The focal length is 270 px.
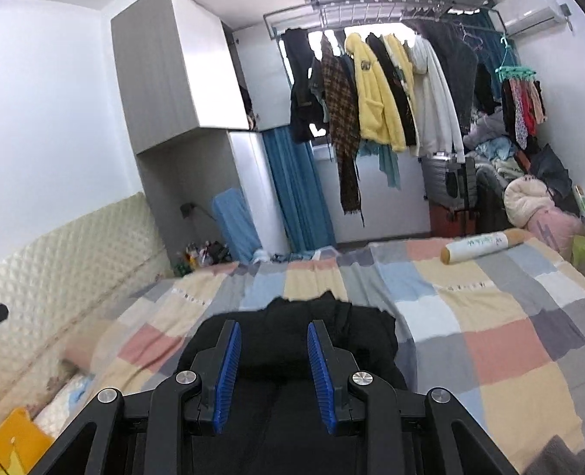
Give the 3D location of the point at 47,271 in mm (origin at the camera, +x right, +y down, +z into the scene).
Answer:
(-924, 106, 678)

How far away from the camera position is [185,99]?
3.738ft

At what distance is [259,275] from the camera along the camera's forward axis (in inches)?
44.70

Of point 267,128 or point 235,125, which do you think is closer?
point 235,125

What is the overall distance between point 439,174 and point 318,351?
7.131ft

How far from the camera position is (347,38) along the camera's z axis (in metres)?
1.177

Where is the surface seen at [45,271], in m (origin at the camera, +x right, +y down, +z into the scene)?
(-0.930, 0.105, 0.667)

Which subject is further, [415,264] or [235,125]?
[235,125]

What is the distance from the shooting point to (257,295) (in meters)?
0.970

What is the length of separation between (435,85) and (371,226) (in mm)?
1528

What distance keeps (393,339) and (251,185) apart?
148.5 centimetres

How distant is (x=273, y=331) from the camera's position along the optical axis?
0.591 m

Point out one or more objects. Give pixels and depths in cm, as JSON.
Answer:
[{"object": "bed cover", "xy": [489, 342], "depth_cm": 48.0}, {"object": "long roll", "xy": [485, 245], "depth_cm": 82.3}, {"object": "blue curtain", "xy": [299, 191], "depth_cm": 234.3}, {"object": "yellow coat", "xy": [373, 96], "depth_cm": 120.6}, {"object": "tall grey cupboard", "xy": [174, 70], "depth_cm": 108.7}]

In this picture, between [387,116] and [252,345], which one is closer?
[252,345]

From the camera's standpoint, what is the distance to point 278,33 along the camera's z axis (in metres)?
1.816

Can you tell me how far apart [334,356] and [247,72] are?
96.31 inches

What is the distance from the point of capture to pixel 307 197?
2368 mm

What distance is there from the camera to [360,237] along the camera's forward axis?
252.8cm
